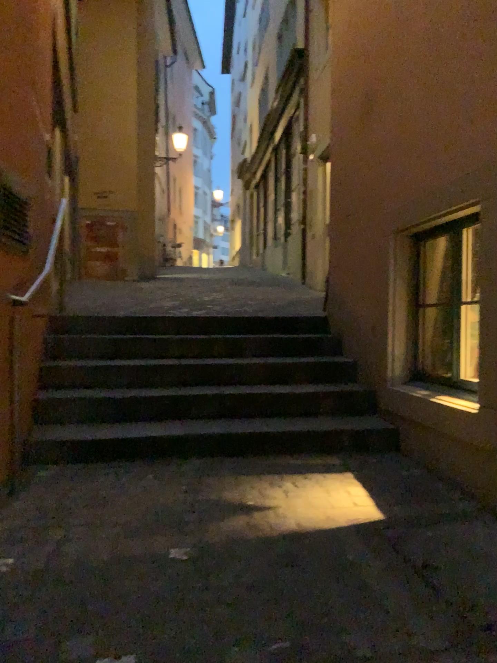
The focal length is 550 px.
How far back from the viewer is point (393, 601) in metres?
1.67

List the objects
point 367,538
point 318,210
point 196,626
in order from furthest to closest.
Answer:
1. point 318,210
2. point 367,538
3. point 196,626

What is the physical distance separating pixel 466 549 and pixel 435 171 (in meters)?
1.74

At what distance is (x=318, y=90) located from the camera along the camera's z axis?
470 centimetres

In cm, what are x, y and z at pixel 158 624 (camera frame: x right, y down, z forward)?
(-25, 83, 152)

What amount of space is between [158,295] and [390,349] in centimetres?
233

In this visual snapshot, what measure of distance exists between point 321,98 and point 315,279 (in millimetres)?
1526

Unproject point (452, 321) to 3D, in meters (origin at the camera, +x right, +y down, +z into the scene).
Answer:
(1.06, -0.02, 2.85)

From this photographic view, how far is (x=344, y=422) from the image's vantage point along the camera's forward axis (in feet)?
11.3

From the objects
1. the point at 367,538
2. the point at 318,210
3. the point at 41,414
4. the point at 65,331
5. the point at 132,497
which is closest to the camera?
the point at 367,538

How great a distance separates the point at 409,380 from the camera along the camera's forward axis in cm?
322

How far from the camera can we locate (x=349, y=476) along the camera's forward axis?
9.07ft

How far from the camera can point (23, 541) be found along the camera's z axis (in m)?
1.99

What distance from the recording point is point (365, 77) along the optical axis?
12.0 feet

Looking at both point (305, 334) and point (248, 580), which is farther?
point (305, 334)

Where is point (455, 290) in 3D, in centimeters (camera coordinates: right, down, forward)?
(106, -17, 282)

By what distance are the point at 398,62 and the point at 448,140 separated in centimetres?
81

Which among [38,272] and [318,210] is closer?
[38,272]

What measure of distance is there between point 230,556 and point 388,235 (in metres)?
2.16

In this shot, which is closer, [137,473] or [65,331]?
[137,473]

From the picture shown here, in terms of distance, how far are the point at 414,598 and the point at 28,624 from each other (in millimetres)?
1121

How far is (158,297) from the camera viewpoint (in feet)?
16.1

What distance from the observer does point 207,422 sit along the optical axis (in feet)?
10.7
